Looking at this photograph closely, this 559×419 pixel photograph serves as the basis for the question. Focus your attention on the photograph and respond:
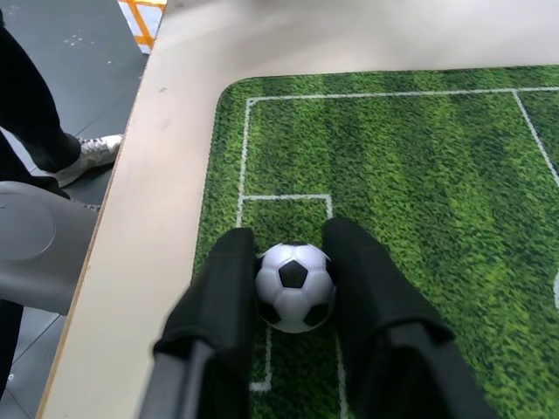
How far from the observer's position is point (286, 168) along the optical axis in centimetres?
12.1

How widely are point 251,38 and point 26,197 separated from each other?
24.3 centimetres

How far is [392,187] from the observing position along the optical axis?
0.116 meters

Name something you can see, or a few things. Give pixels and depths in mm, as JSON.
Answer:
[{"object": "soccer ball", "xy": [295, 285], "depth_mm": 77}]

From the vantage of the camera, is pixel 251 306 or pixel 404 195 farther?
pixel 404 195

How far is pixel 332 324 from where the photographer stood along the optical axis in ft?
0.307

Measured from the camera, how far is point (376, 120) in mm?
131

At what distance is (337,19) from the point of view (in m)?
0.184

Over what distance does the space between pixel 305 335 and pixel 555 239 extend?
0.081 m

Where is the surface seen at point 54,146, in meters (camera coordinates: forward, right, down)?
(0.828, -0.534, -0.153)

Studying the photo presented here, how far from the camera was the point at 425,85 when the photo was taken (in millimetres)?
141

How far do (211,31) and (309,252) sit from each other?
144mm

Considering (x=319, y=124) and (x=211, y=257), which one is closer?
(x=211, y=257)

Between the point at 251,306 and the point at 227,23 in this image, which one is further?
the point at 227,23

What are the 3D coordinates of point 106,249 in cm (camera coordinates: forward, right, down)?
(11.2, -5.5, 1.3)

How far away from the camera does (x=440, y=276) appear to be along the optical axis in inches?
3.93

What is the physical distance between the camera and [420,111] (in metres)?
0.133

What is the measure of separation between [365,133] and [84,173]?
94.3 cm
